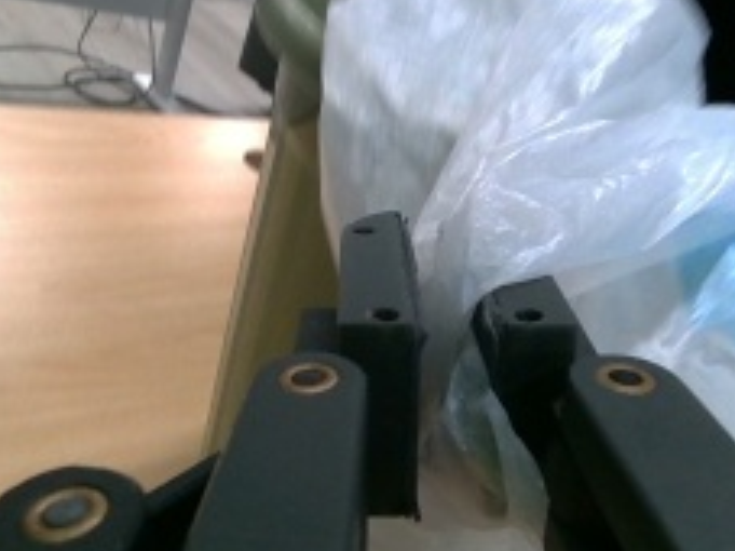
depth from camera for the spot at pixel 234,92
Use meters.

2.501 m

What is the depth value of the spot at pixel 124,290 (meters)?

0.381 m

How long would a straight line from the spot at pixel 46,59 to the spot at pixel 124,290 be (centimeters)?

204.2 cm

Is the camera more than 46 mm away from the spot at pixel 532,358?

yep

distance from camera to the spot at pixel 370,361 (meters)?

0.081 m

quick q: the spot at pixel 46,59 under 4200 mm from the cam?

yep

